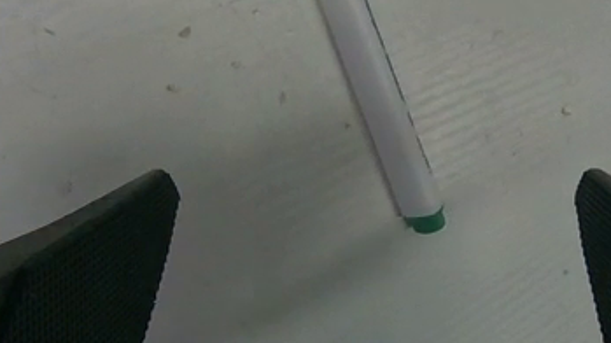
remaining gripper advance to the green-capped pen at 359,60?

About 2.3 in, forward only.

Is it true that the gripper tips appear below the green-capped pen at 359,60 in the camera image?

Yes.

